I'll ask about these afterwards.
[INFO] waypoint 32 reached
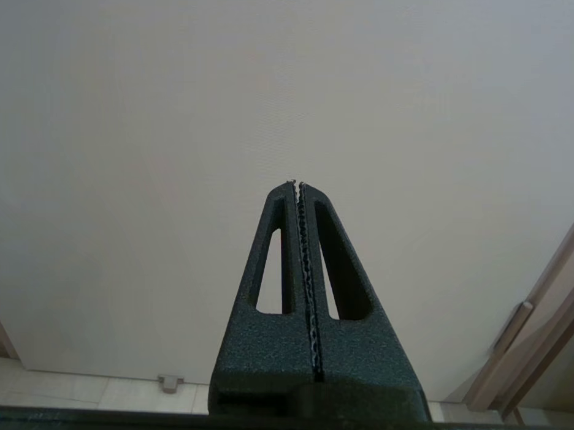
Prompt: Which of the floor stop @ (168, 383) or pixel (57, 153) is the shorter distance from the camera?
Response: pixel (57, 153)

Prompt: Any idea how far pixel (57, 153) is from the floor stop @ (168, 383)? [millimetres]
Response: 522

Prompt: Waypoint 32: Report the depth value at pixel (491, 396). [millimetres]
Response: 803

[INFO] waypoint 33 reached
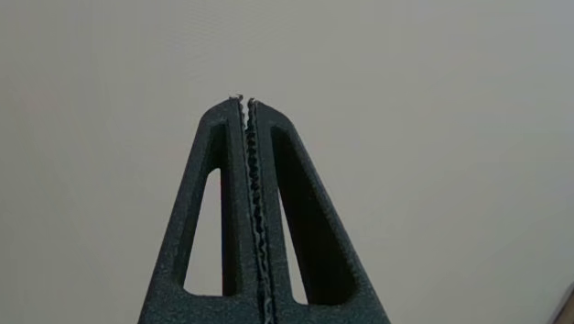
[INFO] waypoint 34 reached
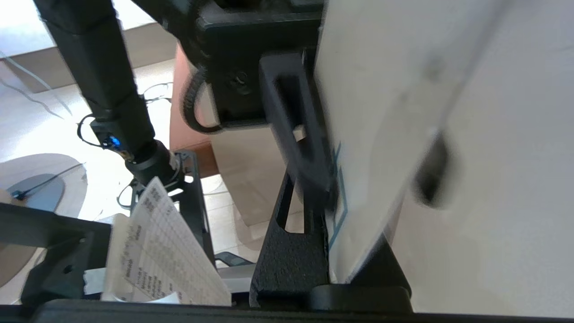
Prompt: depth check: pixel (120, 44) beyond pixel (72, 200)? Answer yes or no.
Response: no

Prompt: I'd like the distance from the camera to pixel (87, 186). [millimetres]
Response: 1303

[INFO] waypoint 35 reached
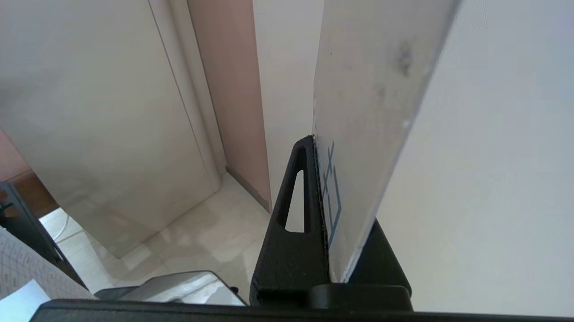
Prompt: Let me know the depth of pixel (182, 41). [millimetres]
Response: 777

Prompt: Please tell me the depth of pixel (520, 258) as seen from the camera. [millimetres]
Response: 362

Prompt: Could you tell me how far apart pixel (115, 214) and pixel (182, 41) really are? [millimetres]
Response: 540

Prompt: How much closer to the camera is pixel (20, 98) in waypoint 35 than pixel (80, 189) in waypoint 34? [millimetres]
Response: 718

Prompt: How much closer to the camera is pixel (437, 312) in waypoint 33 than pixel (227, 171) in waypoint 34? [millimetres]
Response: 186

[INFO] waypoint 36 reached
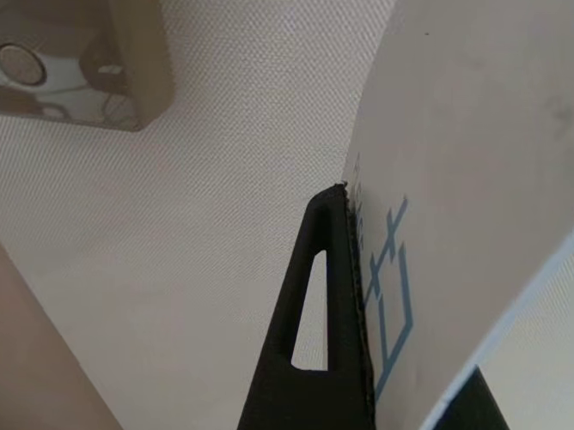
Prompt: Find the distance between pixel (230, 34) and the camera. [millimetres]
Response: 176

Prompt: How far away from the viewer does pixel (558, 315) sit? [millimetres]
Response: 239

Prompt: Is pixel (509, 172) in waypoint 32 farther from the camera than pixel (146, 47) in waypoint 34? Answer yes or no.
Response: no

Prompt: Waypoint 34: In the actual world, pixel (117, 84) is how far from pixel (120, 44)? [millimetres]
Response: 55

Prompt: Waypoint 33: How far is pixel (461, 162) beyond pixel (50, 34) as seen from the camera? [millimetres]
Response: 98

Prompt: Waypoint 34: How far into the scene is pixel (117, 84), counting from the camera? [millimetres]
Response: 399

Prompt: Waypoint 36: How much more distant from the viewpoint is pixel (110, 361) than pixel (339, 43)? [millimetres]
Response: 231

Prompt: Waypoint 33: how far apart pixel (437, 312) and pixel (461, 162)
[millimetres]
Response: 216

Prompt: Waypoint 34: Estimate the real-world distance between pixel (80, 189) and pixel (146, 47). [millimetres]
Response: 881

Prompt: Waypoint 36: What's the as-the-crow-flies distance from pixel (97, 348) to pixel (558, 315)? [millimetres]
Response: 298

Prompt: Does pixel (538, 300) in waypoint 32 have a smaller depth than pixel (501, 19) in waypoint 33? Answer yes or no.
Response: no

